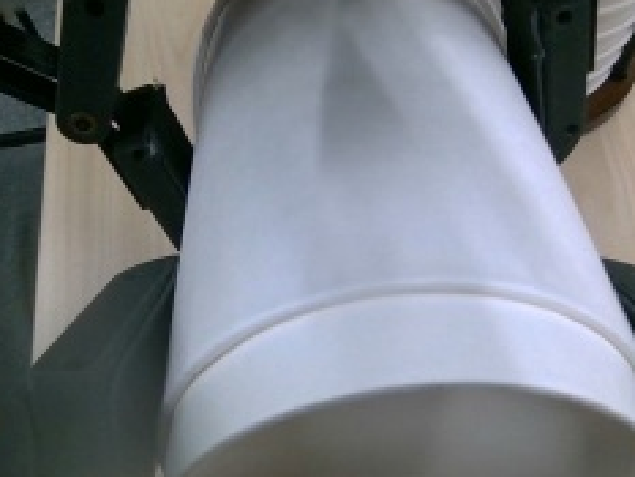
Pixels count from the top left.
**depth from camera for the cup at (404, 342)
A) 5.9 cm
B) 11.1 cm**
A)

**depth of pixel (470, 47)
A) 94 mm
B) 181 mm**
A)

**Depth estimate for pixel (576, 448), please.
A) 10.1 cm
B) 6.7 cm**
B)

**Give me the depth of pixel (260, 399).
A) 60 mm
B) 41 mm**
A)

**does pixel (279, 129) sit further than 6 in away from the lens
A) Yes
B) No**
B)

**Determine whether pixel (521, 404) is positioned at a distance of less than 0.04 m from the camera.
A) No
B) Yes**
A)

